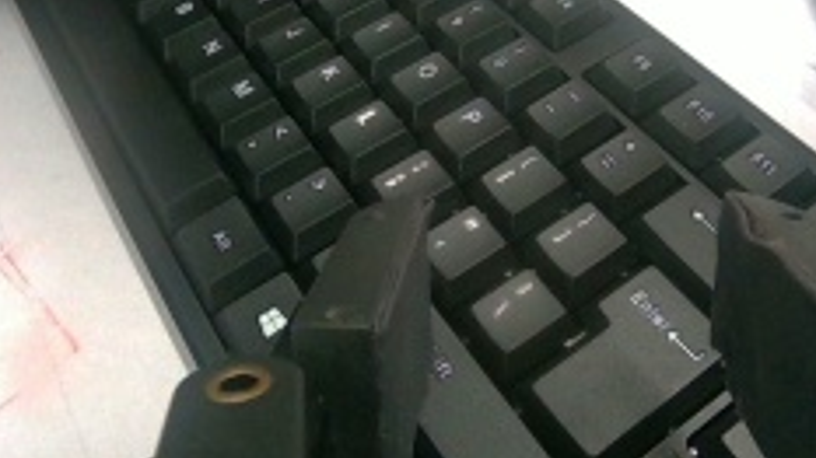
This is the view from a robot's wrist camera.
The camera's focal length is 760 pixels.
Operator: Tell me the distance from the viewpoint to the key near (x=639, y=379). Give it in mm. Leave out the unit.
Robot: 132
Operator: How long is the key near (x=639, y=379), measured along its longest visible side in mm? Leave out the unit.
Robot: 35
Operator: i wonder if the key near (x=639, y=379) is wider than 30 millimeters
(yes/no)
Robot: No
